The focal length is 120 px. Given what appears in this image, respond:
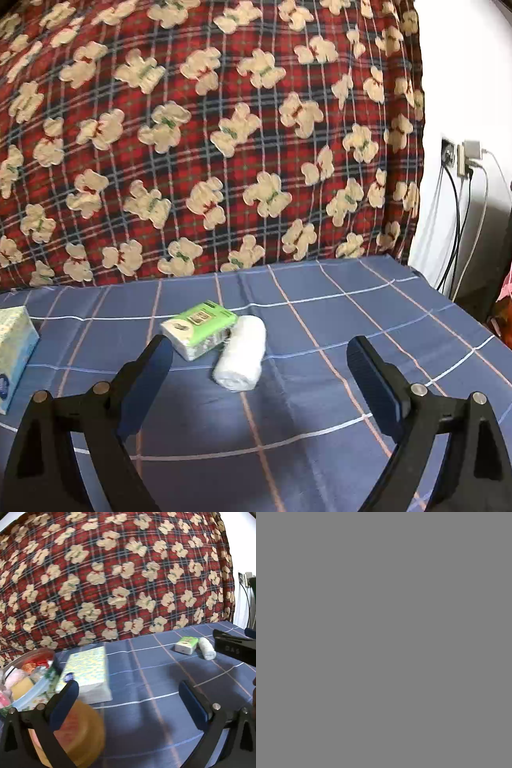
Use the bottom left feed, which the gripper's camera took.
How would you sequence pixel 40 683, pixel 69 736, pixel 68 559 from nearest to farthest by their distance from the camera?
pixel 69 736 < pixel 40 683 < pixel 68 559

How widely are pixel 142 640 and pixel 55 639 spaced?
32.2 centimetres

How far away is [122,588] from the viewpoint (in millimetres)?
376

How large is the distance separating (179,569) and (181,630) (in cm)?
25.0

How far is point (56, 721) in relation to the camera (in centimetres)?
5.7

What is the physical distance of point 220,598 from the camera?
1.477 ft

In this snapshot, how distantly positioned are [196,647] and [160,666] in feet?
0.459

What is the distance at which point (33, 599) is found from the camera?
0.306 metres

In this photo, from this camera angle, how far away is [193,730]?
0.372ft

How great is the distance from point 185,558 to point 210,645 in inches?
14.19

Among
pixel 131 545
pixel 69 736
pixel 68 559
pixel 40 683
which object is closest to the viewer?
pixel 69 736

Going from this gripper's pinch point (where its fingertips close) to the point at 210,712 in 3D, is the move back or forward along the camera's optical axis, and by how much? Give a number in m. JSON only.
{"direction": "back", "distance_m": 0.074}

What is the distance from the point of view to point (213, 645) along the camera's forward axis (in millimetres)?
311

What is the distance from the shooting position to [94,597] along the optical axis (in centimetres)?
36.5

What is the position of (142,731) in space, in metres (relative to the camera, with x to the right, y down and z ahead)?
(0.021, 0.129, 0.132)

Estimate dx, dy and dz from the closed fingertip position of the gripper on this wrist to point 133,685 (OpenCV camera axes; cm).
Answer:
(1.1, 4.8, 9.8)

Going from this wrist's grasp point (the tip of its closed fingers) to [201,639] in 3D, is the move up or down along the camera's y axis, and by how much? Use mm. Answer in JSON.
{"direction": "up", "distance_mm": 47}

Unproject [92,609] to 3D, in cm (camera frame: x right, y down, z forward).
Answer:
(-11.9, -10.3, 38.1)

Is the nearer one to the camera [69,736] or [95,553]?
[69,736]

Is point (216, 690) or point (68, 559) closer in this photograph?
point (216, 690)

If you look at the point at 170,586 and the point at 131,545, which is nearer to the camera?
the point at 131,545

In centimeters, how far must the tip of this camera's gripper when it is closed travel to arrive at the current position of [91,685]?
8.1

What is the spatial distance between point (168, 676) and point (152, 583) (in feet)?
1.045

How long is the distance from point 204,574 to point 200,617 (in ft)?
0.668

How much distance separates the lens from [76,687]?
0.322 feet

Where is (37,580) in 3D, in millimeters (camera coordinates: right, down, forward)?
(-306, -207, 289)

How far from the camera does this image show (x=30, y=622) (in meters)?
0.339
